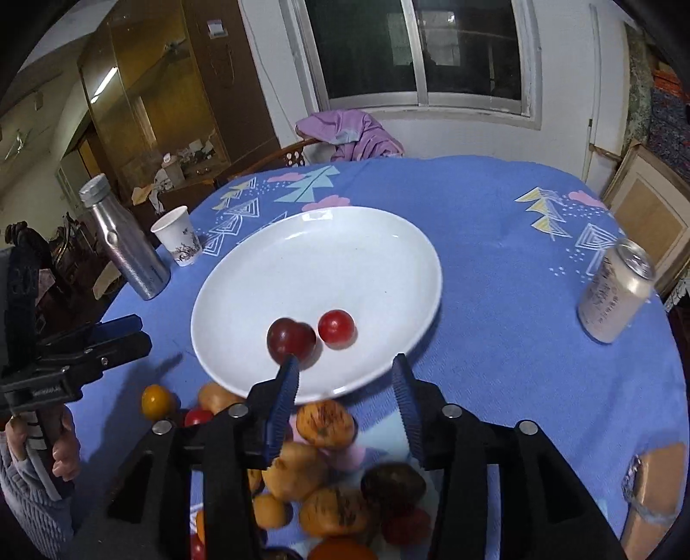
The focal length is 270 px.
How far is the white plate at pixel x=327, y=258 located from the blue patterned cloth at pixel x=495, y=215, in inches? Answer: 9.6 in
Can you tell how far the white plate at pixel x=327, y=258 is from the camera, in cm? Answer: 31.4 cm
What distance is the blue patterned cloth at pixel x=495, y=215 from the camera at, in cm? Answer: 32.2 cm
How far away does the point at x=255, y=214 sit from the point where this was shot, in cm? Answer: 44.9 cm
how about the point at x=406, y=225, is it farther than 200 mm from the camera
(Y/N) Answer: Y
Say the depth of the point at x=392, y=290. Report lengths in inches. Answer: 10.2 in
